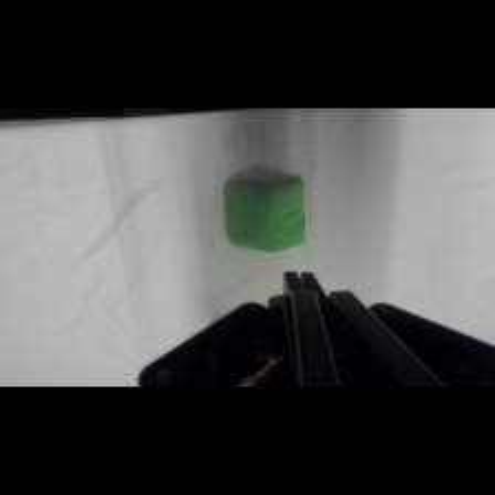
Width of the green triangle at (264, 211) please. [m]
0.099 metres
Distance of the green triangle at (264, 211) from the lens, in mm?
306 millimetres
